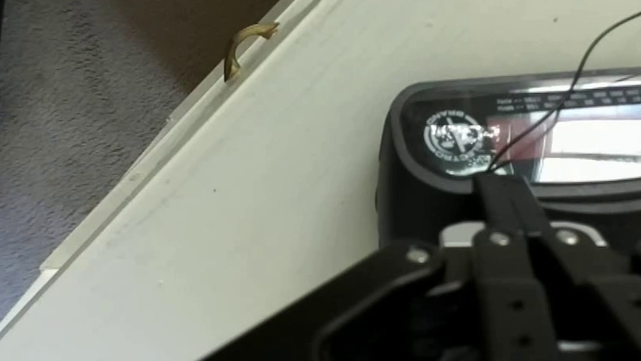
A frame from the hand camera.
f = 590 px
Input: What's the z-distance of the surface at (10, 253) from the camera? Tell me briefly.
Output: The surface at (10, 253) sits 97.8 cm from the camera.
Input: Estimate depth: the surface at (176, 330). Tell me briefly.
Output: The surface at (176, 330) appears at a camera distance of 23.6 cm.
Input: The surface at (202, 269) closer than the surface at (603, 87)?
Output: no
